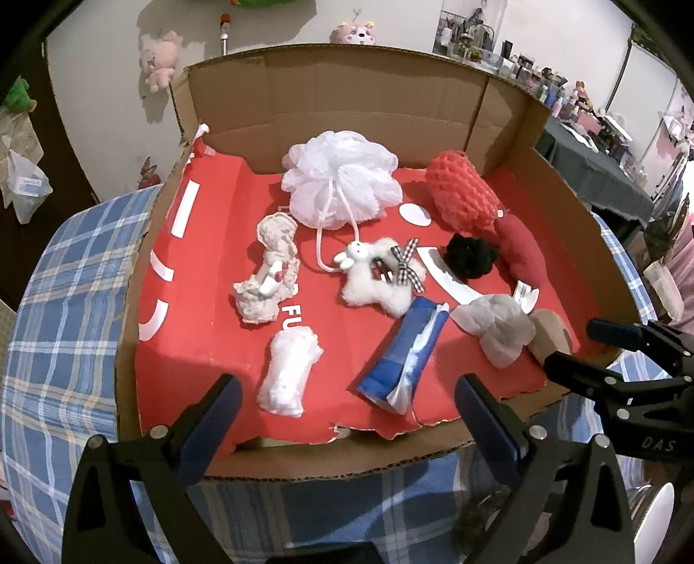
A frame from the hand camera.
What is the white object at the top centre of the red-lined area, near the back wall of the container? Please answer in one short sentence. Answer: It is a white mesh bath puff with a cord loop.
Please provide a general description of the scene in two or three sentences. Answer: An open cardboard container with a red lining rests on a surface covered by blue plaid fabric, and it holds an assortment of soft items and a packet. Black gripper parts extend into the foreground. In the background, there are pale walls and a cluttered table bearing many small bottles and other items.
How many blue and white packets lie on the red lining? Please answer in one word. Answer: One
So how far is the cream scrunchie near (269, 273) from the white roll near (286, 373) (metres)? Format: JSON Answer: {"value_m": 0.055}
